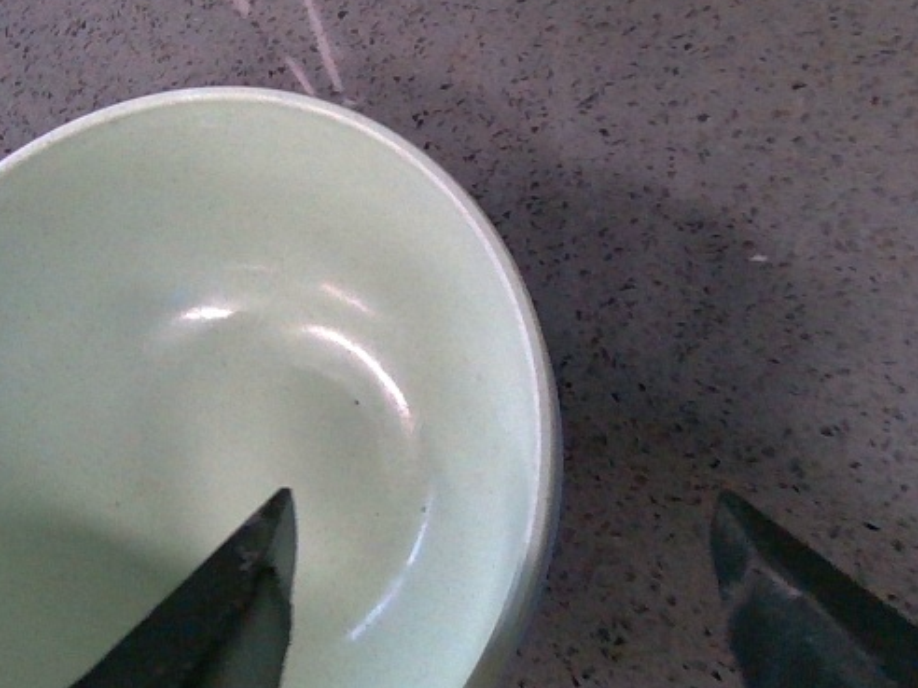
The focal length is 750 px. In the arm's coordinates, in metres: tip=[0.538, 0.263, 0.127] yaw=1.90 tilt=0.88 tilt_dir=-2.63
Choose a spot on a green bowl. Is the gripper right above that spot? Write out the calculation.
Green bowl: pixel (215, 297)
Spot straight below the gripper: (532, 549)
Gap right in the image ≈ -0.076 m
Gap up in the image ≈ 0.061 m
Image right, in the arm's axes = (cos(yaw), sin(yaw)) = (cos(1.90), sin(1.90)) = (-0.323, 0.946)
Image up, in the arm's axes = (-sin(yaw), cos(yaw)) = (-0.946, -0.323)
Move = gap right * image right + gap up * image up = -0.076 * (-0.323, 0.946) + 0.061 * (-0.946, -0.323) = (-0.033, -0.092) m
Goal = tip + move = (0.538, 0.263) + (-0.033, -0.092) = (0.505, 0.171) m
Distance to move = sqrt((-0.033)^2 + (-0.092)^2) = 0.098 m
Lined up (within 0.02 m)? 0.098 >= 0.02, so no
